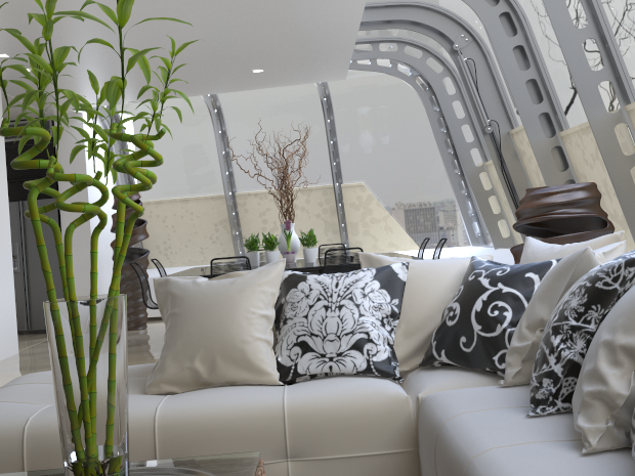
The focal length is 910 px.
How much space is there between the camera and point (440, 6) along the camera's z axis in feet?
28.6

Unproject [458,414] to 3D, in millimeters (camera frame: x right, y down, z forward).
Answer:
(433, 540, 2790)

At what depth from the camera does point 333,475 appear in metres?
3.24

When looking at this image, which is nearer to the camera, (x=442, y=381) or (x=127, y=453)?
(x=127, y=453)

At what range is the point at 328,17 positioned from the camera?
775 centimetres

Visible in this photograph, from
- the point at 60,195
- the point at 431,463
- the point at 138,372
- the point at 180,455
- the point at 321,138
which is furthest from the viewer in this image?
the point at 321,138

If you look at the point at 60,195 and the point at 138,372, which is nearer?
the point at 60,195

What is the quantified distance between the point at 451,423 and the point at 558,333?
1.38 ft

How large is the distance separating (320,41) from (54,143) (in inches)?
264

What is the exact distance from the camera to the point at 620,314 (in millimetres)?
2263

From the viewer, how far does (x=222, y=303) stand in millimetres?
3678

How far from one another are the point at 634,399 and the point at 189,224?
1138cm

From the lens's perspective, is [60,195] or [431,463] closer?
[60,195]

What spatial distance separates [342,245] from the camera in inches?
496

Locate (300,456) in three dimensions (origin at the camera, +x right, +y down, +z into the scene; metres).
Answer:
(-0.06, 0.77, 3.24)

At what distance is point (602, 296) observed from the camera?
8.41 feet

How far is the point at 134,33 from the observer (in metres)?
7.84

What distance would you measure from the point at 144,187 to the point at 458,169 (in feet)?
33.7

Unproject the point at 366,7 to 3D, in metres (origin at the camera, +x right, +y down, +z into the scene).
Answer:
(0.48, -2.26, 8.82)

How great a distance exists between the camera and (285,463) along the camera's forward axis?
10.7ft

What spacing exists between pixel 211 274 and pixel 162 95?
19.2 feet

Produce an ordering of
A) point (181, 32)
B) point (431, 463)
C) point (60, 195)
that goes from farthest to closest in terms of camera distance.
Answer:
point (181, 32)
point (431, 463)
point (60, 195)

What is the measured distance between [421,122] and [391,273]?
8609 millimetres
